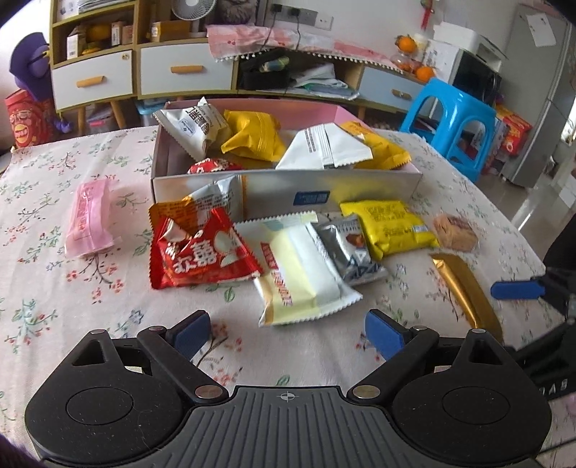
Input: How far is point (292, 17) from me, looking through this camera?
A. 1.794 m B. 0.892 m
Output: B. 0.892 m
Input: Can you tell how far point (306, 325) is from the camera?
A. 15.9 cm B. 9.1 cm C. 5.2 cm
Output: A. 15.9 cm
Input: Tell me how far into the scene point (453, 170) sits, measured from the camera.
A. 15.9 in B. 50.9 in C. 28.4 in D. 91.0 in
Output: A. 15.9 in
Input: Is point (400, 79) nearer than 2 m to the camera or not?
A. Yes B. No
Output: A. Yes
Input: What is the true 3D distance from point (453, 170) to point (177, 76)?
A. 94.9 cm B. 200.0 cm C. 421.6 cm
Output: A. 94.9 cm
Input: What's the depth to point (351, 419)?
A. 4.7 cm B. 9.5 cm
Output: A. 4.7 cm
